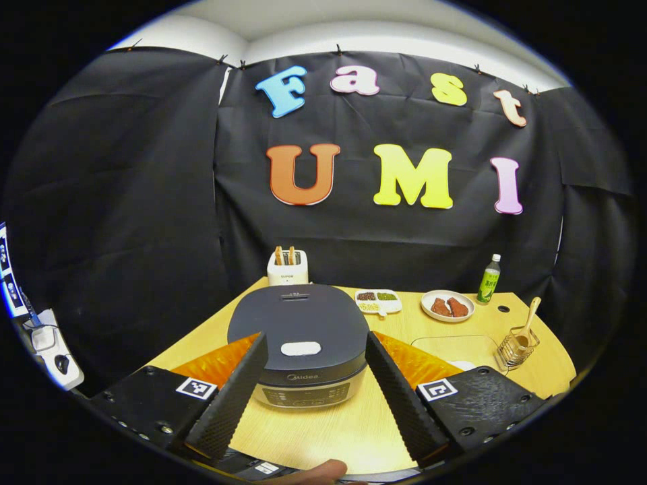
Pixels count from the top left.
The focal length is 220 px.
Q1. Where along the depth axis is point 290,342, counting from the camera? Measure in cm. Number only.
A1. 23.8

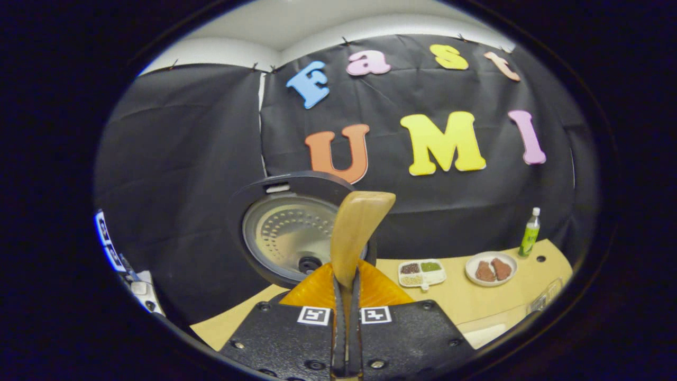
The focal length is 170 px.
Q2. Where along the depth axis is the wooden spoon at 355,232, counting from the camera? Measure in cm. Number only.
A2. 9.5

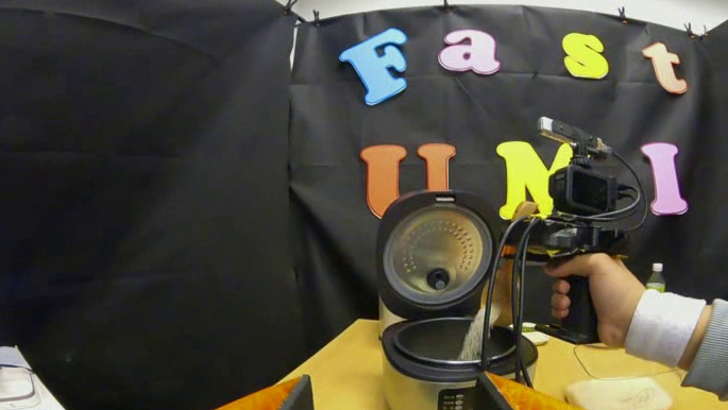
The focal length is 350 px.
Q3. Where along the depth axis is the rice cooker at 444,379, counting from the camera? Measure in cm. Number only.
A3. 35.9

